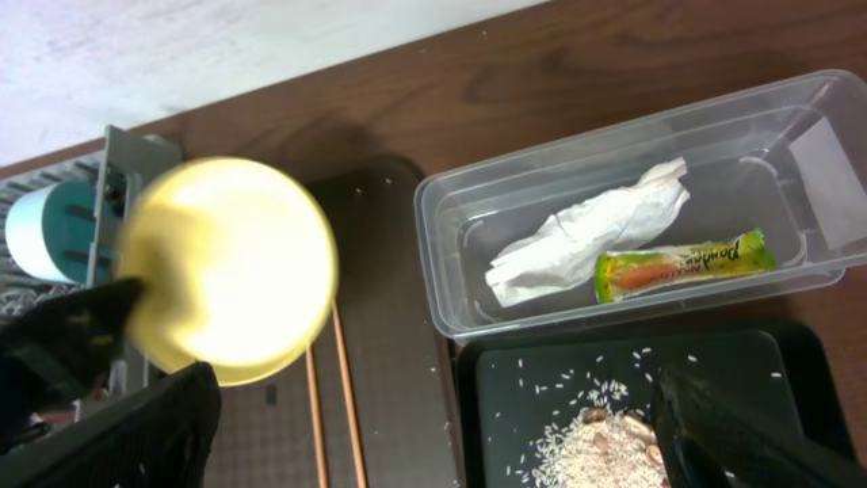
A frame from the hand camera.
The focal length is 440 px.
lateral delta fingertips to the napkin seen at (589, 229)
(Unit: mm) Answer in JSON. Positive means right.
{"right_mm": 142}

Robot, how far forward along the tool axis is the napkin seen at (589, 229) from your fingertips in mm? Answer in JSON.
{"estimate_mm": 292}

